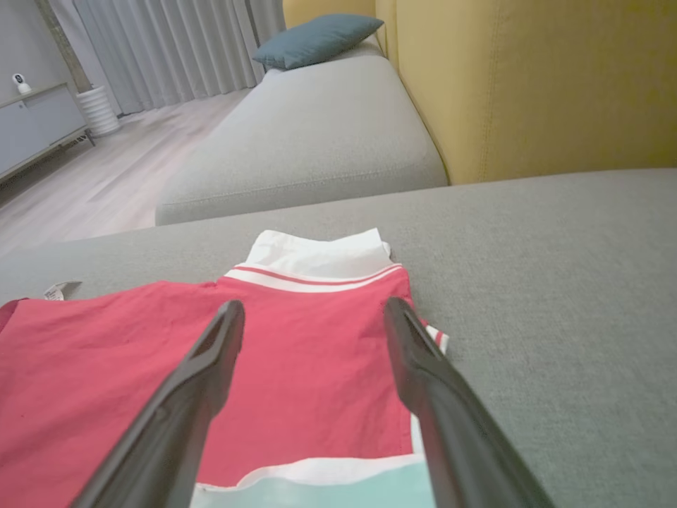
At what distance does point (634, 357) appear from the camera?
0.21m

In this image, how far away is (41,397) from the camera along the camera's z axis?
0.775 ft

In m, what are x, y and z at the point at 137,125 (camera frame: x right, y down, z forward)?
(-1.857, -1.185, 3.125)

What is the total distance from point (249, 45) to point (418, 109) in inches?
123.60

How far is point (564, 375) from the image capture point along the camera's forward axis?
207mm

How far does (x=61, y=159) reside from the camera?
8.609 ft

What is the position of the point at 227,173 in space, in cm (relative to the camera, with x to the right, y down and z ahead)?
(-21.2, -15.3, 65.7)

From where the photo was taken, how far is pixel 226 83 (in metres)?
3.55

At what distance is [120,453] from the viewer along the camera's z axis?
0.05 metres

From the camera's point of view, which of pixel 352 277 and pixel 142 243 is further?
pixel 142 243

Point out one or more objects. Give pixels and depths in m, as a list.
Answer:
- blue pillow (316, 39): 1.525 m
- yellow backrest (561, 78): 0.453 m
- garment (138, 367): 0.246 m
- collar (316, 257): 0.298 m

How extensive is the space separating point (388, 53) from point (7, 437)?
1.75 m

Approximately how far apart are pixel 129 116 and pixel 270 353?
438.2 cm

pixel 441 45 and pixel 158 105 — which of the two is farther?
pixel 158 105

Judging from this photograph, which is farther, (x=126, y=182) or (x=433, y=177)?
(x=126, y=182)

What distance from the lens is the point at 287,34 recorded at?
1664 mm

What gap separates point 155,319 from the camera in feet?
0.94

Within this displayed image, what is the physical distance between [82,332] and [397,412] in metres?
0.28
